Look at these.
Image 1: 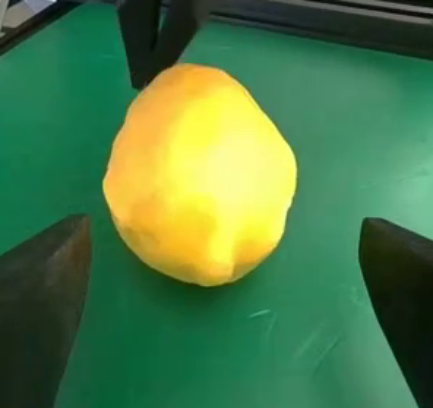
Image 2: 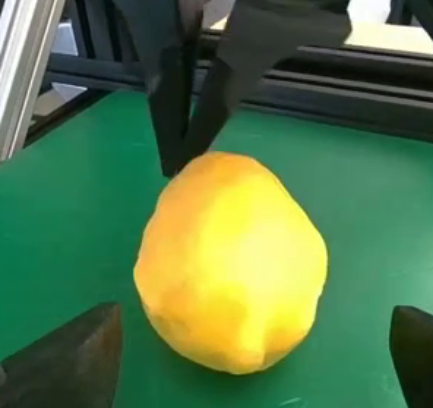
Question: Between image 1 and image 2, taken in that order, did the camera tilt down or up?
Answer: up

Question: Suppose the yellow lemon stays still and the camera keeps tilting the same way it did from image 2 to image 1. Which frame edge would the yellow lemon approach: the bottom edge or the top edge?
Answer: the top edge

